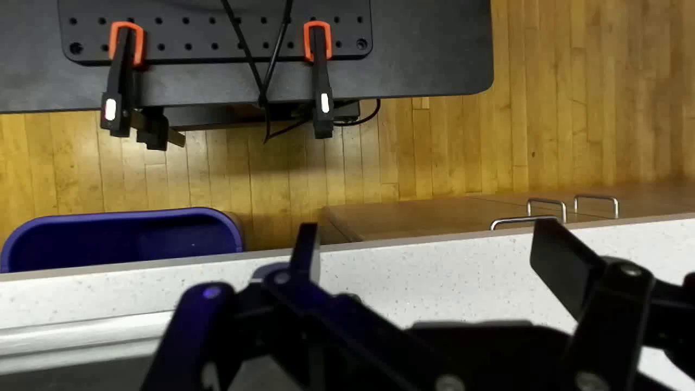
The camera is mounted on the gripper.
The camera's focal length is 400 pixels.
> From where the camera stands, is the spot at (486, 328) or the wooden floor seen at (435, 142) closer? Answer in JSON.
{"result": "spot at (486, 328)"}
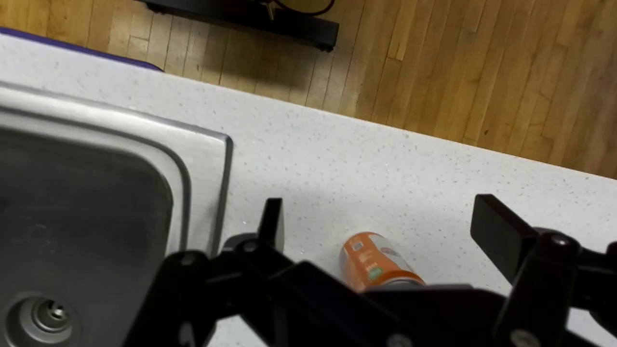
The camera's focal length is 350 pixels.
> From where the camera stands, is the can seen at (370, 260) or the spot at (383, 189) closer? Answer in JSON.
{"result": "can seen at (370, 260)"}
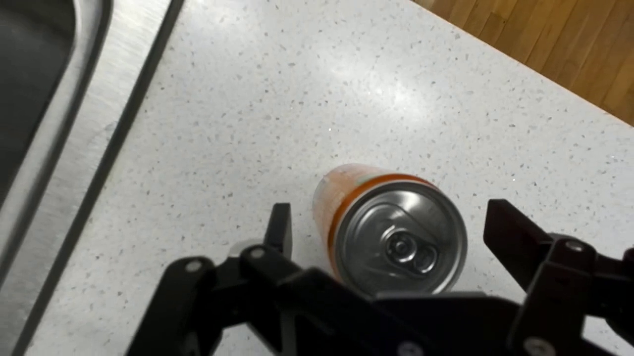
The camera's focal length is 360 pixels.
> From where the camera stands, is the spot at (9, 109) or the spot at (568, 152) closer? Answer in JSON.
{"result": "spot at (9, 109)"}
